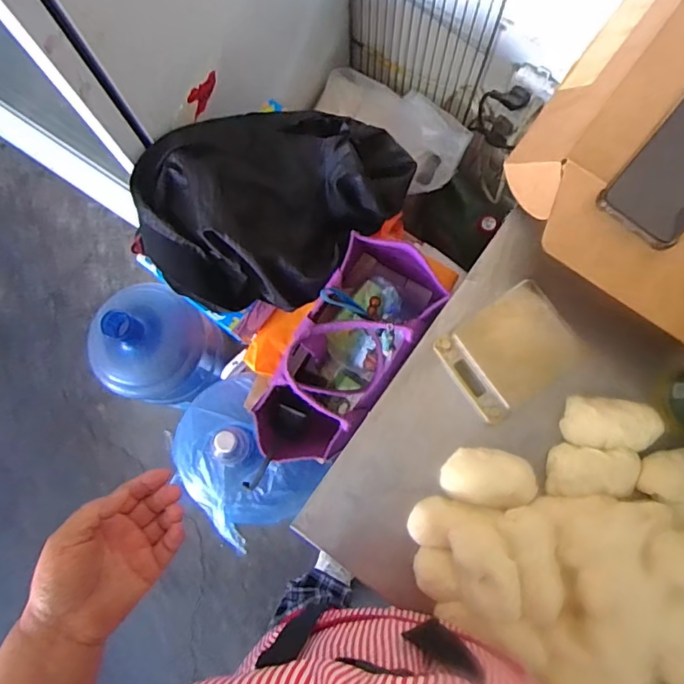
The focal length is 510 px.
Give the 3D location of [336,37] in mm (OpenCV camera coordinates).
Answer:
(-11, -622, 1058)

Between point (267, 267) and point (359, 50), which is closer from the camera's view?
point (267, 267)

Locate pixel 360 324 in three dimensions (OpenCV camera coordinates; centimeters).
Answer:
(2.6, -2.3, 70.0)

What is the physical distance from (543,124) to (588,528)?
0.419 m

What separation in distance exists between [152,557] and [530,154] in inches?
20.99

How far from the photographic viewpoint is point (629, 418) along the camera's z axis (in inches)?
19.54

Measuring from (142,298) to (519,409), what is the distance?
768 mm

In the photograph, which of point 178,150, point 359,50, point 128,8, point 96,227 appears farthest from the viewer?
point 96,227

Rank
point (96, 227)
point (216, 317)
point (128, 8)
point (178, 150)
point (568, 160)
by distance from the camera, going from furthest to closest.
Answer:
1. point (96, 227)
2. point (216, 317)
3. point (178, 150)
4. point (128, 8)
5. point (568, 160)

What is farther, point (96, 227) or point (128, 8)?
point (96, 227)

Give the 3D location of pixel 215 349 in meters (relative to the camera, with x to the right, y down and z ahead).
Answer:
(-0.283, 0.018, 1.153)

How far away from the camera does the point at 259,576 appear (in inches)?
49.74

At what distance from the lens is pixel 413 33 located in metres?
0.999

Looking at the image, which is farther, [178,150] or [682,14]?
[178,150]

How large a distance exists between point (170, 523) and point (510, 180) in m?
0.480

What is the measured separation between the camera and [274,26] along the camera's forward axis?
2.773 ft

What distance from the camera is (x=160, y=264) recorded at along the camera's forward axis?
0.755 metres

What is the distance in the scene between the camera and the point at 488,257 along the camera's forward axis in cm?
56.8

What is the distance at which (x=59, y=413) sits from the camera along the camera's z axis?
1.319m

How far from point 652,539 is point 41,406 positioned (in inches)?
52.99

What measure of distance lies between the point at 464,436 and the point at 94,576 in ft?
1.157

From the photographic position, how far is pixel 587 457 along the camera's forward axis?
0.492 metres

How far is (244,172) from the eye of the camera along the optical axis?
0.704m
